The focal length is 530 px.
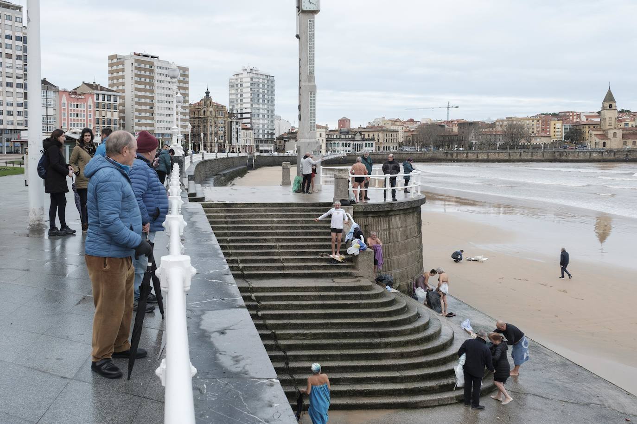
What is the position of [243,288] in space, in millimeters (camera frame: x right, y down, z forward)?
(-1369, 1394, 9539)

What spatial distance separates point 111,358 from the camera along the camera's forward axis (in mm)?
3635

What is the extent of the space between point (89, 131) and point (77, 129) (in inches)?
819

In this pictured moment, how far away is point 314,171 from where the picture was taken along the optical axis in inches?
672

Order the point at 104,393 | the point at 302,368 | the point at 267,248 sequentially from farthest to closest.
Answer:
the point at 267,248
the point at 302,368
the point at 104,393

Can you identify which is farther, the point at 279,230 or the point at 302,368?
the point at 279,230

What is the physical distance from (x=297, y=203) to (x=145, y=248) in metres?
10.0

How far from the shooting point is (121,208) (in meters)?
3.51

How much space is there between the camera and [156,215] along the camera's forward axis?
17.1 ft

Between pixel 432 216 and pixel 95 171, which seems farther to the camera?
pixel 432 216

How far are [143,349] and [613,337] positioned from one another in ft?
39.7

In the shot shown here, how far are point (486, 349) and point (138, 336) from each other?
5.91 m

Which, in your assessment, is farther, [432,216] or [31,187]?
[432,216]

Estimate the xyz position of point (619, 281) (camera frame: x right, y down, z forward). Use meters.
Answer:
(10.16, 2.34, 17.72)

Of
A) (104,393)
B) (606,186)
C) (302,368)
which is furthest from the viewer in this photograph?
(606,186)

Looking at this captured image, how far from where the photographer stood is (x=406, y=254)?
1379 cm

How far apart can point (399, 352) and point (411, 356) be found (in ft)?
0.79

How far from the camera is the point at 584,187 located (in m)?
53.1

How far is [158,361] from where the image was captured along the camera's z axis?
3.81 meters

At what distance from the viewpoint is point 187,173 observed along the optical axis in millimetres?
21469

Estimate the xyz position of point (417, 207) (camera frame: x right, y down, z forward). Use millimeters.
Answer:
(2750, -135, 14523)

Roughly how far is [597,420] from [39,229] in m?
9.58

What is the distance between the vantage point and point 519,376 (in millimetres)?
9484
